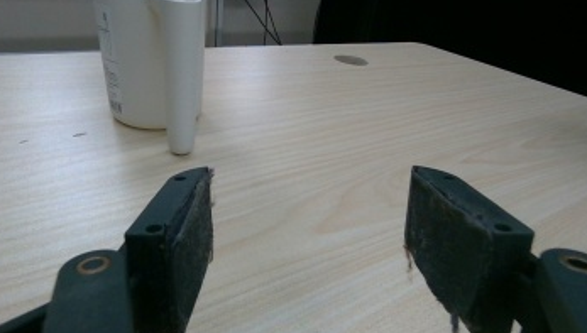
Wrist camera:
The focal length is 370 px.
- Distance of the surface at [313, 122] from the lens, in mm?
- I'd say 321 mm.
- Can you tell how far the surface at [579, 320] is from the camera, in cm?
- Close to 5.2 cm.
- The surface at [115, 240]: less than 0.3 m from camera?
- Yes
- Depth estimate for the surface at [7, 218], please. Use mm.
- 173 mm, roughly.
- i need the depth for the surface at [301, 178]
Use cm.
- The depth is 24.2 cm.
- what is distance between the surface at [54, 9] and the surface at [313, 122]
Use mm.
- Somewhere around 1400 mm.
